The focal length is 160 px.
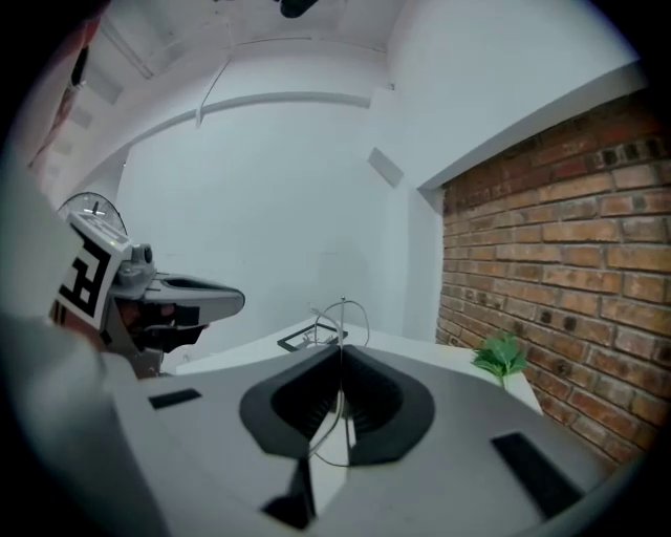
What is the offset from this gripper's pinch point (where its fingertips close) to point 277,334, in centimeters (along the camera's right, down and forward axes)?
(-22.3, 19.5, 43.0)

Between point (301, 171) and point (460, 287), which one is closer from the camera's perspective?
point (460, 287)

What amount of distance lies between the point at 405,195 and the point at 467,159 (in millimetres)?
352

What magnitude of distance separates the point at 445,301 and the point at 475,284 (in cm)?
20.9

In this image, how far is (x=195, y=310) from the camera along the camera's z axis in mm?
111

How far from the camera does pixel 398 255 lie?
0.82m

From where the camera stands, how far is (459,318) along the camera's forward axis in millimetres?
600

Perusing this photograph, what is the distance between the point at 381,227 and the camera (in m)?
0.87

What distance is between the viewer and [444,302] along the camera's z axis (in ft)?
2.35

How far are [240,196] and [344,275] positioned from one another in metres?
0.74

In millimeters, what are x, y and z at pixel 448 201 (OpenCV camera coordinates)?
(551, -331, 678)

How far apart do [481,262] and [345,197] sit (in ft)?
2.39

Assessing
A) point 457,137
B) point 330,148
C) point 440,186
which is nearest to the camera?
point 457,137

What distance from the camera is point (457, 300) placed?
0.62 metres

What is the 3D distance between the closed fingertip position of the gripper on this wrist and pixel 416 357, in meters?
0.45

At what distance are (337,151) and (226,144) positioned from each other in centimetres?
72.2

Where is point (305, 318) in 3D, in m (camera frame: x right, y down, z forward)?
(-0.188, 0.284, 0.842)

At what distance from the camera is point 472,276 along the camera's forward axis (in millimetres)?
548

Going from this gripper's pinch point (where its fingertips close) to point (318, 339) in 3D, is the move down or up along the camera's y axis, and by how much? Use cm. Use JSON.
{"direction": "down", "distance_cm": 19.5}

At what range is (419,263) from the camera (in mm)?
747

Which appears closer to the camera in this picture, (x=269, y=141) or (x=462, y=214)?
(x=462, y=214)

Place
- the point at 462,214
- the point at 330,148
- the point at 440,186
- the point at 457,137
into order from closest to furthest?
the point at 457,137, the point at 462,214, the point at 440,186, the point at 330,148

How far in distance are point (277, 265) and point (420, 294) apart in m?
0.77

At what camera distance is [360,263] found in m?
0.86

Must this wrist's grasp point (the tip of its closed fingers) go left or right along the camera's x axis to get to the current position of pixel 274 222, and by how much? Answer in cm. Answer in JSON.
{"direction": "left", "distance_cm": 34.6}

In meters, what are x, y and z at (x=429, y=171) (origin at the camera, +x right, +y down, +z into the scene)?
(0.408, -0.435, 0.599)

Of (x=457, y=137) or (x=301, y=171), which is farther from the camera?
(x=301, y=171)
